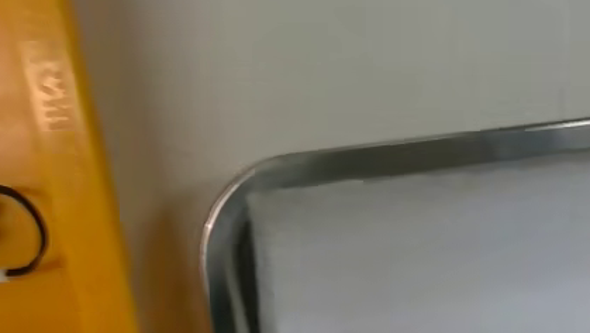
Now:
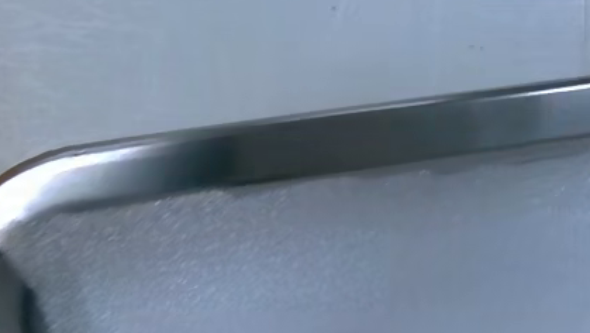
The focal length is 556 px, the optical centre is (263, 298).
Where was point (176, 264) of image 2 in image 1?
[315, 226]
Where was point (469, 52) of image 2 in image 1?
[490, 101]
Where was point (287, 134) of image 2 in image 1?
[393, 149]
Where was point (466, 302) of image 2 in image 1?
[489, 254]
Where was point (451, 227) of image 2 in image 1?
[479, 206]
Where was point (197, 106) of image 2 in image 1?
[331, 133]
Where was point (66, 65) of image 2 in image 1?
[259, 110]
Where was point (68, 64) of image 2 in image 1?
[260, 109]
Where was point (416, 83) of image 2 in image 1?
[458, 120]
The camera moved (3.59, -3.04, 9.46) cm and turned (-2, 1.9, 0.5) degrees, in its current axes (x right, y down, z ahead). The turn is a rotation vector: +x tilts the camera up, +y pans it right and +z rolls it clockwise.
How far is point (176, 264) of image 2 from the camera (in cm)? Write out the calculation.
In image 1: (315, 226)
Lens distortion: small
Without the rotation = (315, 226) rotated by (2, -1.9, -0.5) degrees = (296, 206)
Disparity in x = 296 - 176 = 120 px
Pixels from centre = 296 - 263 = 33 px
Depth = (focal length · move right - pixels from centre · move ahead) / disparity = (556 · 3.59 - 33 · 9.46) / 120 = (1996.04 - 312.18) / 120 = 1683.86 / 120 = 14.0 cm
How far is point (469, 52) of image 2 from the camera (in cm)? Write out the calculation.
In image 1: (490, 101)
Lens distortion: small
Without the rotation = (490, 101) rotated by (2, -1.9, -0.5) degrees = (470, 80)
Disparity in y = 80 - 52 = 28 px
Pixels from centre = 80 - 298 = -218 px
Depth = (focal length · move down - pixels from centre · move ahead) / disparity = (556 · (-3.04) - (-218) · 9.46) / 28 = (-1690.24 - (-2062.28)) / 28 = 372.04 / 28 = 13.3 cm
